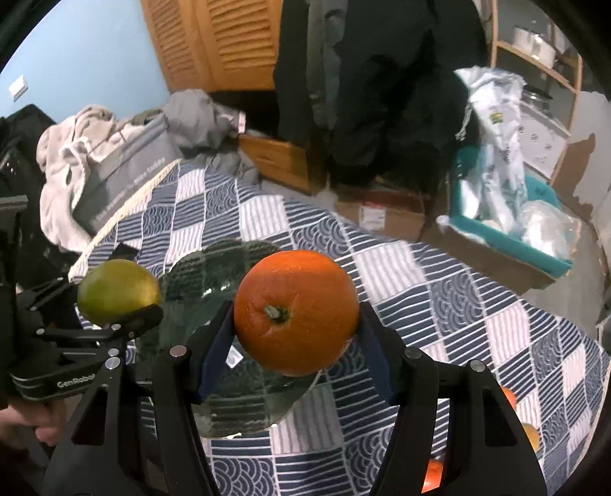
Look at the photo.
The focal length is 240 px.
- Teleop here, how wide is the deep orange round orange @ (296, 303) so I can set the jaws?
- 58 mm
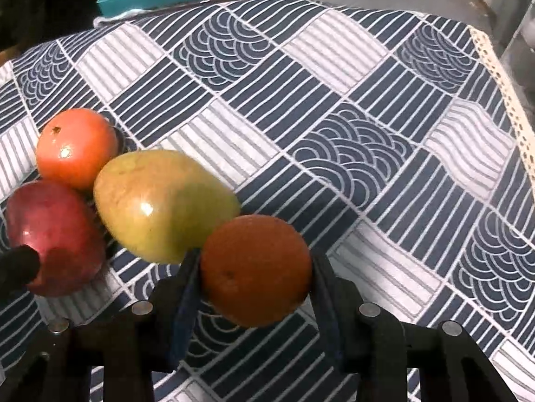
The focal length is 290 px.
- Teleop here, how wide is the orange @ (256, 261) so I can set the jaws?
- 40 mm
